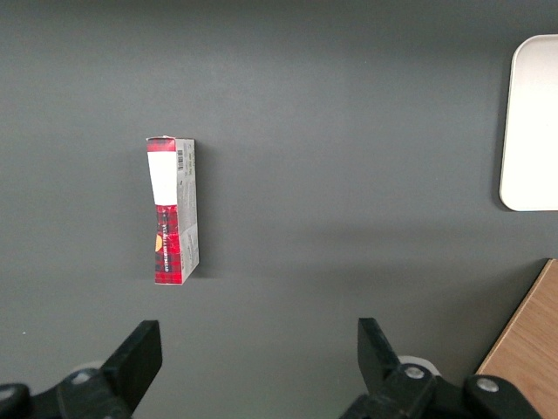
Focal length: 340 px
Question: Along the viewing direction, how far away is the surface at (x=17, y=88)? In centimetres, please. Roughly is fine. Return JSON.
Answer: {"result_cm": 51}

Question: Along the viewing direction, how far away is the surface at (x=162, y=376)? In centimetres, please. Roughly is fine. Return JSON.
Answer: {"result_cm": 64}

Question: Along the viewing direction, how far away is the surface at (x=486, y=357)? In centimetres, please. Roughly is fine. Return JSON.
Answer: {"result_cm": 59}

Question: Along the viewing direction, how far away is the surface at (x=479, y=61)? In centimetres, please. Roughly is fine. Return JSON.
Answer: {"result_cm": 51}

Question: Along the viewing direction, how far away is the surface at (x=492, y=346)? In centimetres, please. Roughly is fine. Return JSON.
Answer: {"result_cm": 59}

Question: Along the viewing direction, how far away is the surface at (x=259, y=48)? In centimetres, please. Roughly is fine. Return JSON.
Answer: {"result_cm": 50}

